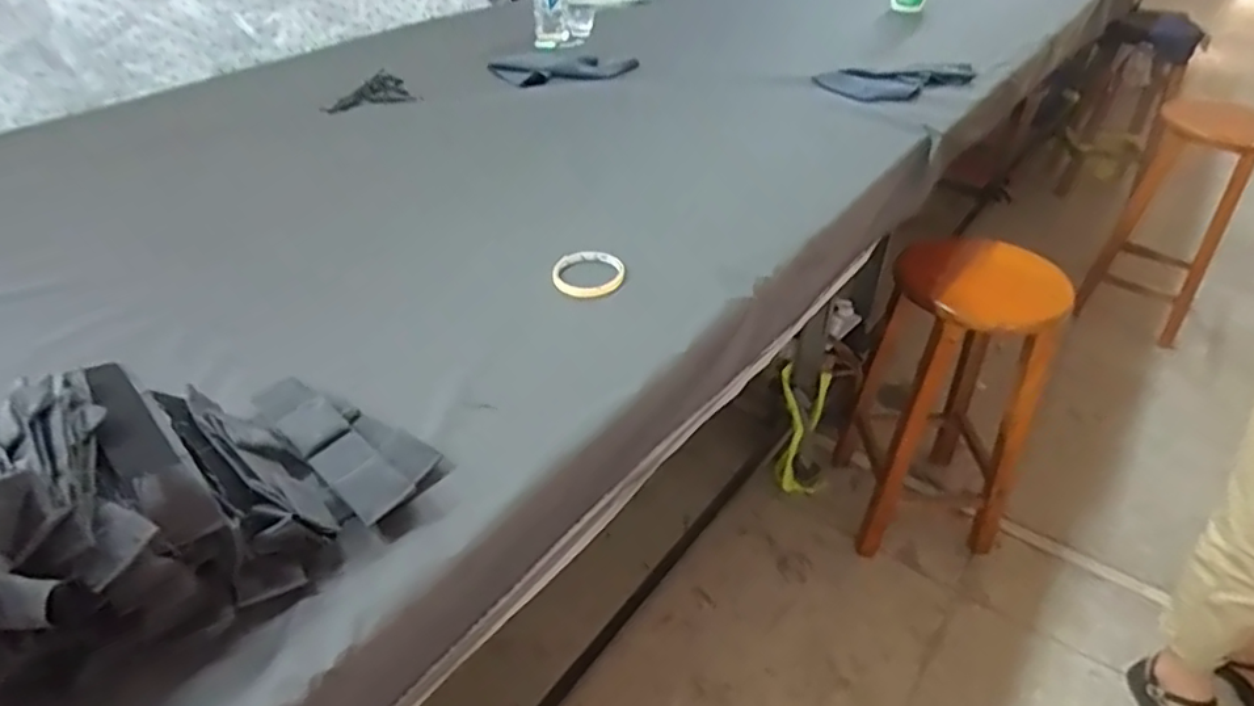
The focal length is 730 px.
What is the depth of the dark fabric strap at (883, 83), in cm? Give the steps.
Endpoints: (815, 84), (976, 76)
Real span ≈ 31.6 cm
Span in the image = √((976 - 815)² + (84 - 76)²) = 161 px
Depth = focal length × real span / span in the image = 730 × 31.6 / 161 = 143.3 cm
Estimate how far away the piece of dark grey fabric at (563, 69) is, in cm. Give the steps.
Endpoints: (486, 68), (638, 68)
Real span ≈ 31.2 cm
Span in the image = 638 - 486 = 152 px
Depth = focal length × real span / span in the image = 730 × 31.2 / 152 = 149.8 cm
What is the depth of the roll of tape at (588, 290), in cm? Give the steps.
Endpoints: (551, 275), (626, 275)
Real span ≈ 9.2 cm
Span in the image = 626 - 551 = 75 px
Depth = focal length × real span / span in the image = 730 × 9.2 / 75 = 89.5 cm
